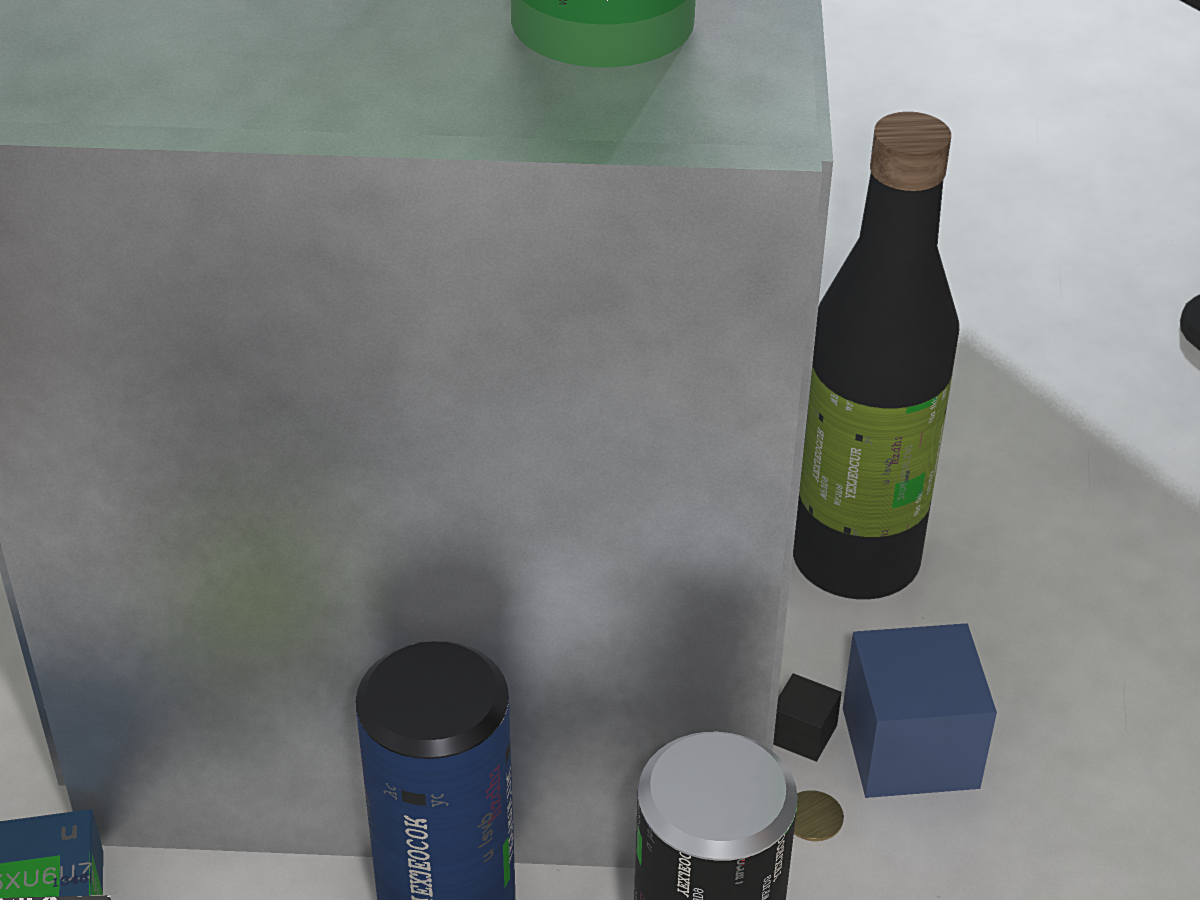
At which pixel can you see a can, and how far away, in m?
(438,774), 0.682 m

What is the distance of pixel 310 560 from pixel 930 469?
0.306 m

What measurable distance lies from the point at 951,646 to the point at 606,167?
1.079 feet

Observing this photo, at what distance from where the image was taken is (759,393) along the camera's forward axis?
2.072 feet

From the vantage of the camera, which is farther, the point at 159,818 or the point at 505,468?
the point at 159,818

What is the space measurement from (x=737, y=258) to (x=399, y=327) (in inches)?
4.23

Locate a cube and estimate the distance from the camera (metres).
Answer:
(806, 716), 0.830 metres

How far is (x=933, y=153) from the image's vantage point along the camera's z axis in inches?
30.28

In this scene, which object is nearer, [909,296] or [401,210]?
[401,210]

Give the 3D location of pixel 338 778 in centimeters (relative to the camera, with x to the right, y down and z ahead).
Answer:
(-10.1, 12.6, 77.1)

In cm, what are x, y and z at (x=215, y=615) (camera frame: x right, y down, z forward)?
(-13.7, 5.9, 71.2)

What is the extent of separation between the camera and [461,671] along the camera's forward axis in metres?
0.699

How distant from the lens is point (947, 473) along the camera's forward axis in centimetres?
97.5

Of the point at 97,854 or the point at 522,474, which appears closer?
the point at 522,474

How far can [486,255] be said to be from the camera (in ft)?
1.969

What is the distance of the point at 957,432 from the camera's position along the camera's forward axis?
0.997 m

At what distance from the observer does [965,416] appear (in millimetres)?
1006

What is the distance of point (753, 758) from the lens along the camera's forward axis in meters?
0.671

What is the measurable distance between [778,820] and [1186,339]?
0.502 m
